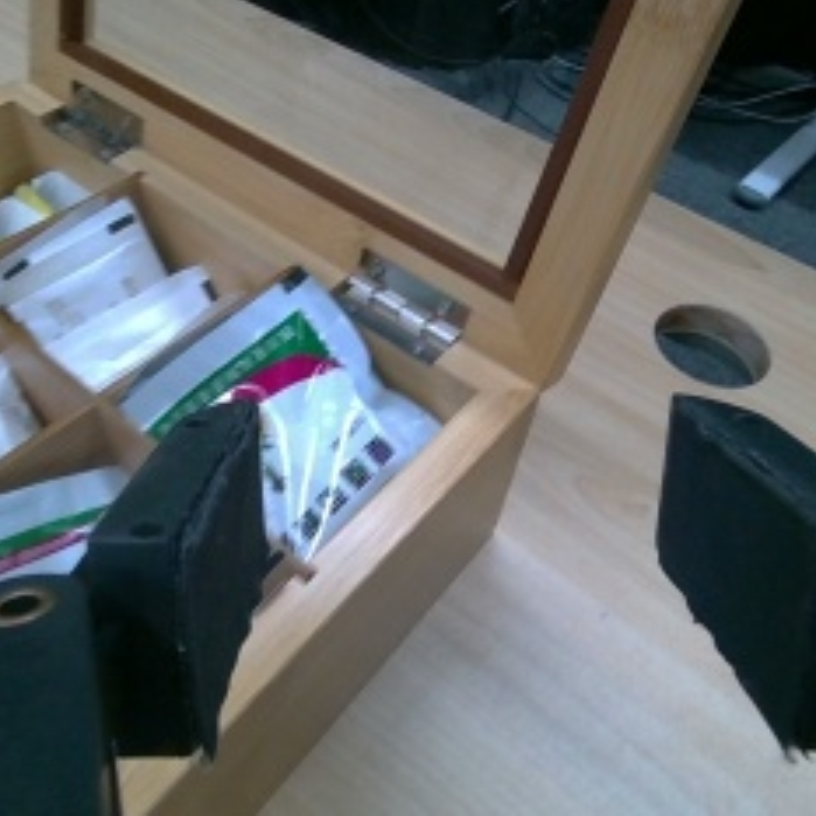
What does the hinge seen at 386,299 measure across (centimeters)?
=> 1.8 centimeters
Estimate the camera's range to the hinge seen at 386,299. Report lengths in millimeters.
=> 218 millimeters
